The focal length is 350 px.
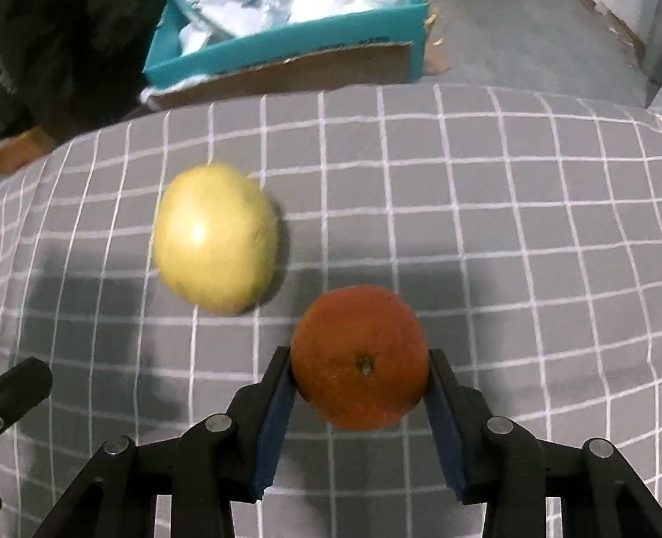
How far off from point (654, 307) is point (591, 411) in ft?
0.270

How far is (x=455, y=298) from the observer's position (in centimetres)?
19.0

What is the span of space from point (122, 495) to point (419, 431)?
0.151 metres

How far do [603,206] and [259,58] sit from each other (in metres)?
0.376

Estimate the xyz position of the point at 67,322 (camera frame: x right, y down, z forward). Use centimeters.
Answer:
(-19.5, 3.8, 20.4)

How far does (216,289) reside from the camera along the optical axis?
0.164 m

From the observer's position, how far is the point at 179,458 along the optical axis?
0.065m

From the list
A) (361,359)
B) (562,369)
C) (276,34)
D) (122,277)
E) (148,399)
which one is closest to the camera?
(361,359)

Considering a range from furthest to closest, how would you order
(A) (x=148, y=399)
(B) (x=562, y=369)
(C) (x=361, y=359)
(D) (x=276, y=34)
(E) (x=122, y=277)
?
1. (D) (x=276, y=34)
2. (E) (x=122, y=277)
3. (A) (x=148, y=399)
4. (B) (x=562, y=369)
5. (C) (x=361, y=359)

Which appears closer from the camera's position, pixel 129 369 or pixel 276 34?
pixel 129 369

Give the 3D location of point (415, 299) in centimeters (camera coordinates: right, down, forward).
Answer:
(4.7, 1.7, 19.3)

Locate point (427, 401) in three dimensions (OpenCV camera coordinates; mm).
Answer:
(30, 42, 103)

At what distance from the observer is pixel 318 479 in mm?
163

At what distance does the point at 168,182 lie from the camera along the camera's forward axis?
235 millimetres

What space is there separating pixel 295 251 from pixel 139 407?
14.1 centimetres

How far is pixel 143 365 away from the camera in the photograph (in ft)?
0.641

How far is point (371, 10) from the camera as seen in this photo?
0.315 meters

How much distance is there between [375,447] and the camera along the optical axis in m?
0.167

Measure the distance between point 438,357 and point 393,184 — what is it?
0.136 m

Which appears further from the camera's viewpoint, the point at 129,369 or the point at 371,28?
the point at 371,28

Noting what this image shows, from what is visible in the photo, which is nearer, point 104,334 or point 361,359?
point 361,359

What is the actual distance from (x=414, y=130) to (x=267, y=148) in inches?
3.89

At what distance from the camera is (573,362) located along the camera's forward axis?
0.163 meters
